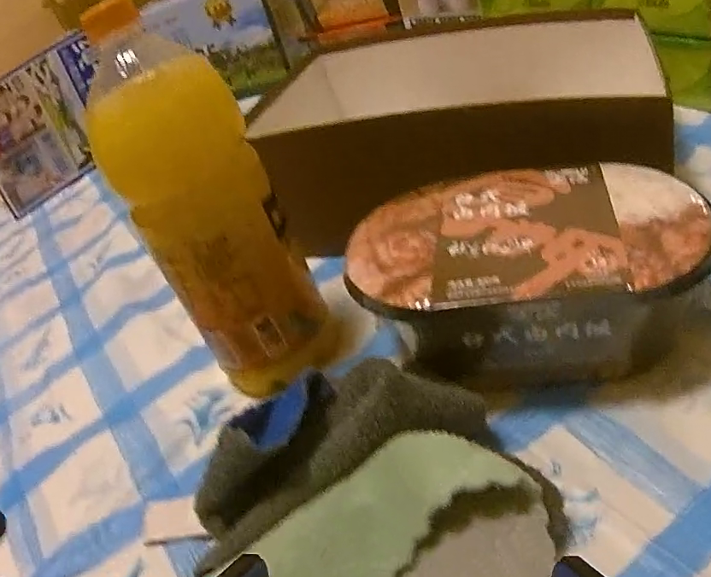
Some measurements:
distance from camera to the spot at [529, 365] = 13.6 inches
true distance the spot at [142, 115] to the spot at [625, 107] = 11.5 inches
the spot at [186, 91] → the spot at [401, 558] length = 10.3 inches
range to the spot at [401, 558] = 9.0 inches
